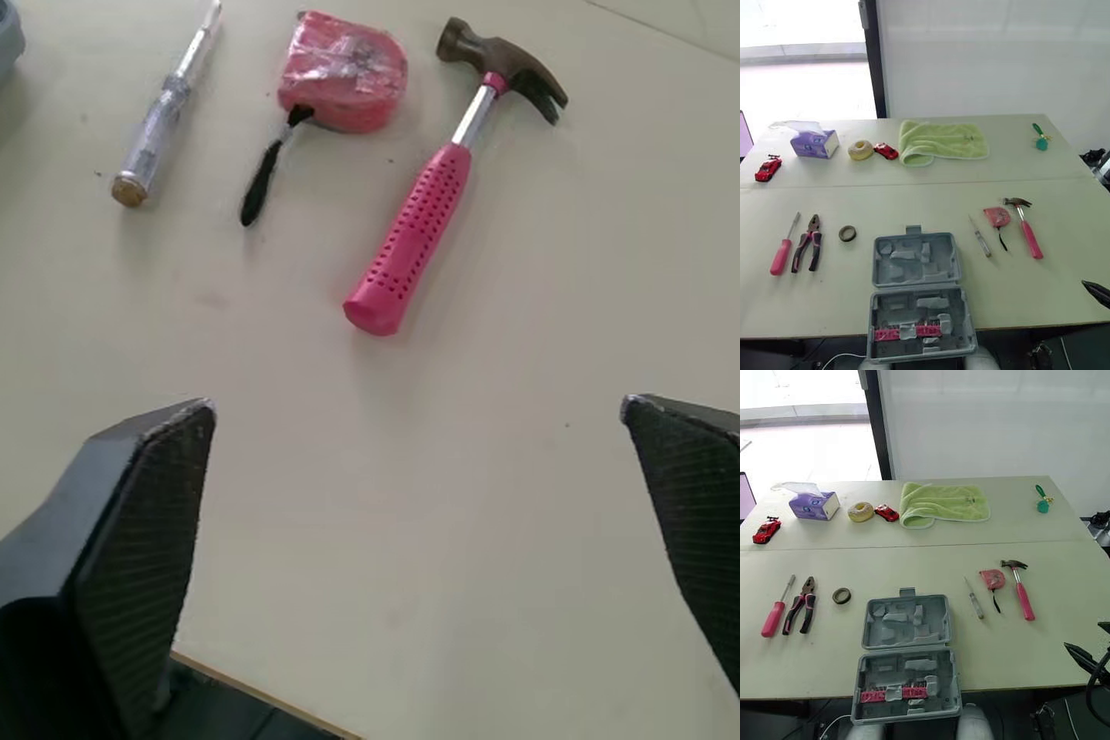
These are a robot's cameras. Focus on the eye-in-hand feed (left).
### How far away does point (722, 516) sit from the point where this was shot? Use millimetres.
76

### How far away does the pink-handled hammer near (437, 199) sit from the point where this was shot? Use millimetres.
259

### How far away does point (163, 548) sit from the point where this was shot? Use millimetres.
76

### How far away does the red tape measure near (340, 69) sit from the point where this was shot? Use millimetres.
276

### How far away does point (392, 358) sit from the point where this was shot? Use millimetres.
243

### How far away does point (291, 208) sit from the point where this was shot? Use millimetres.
263

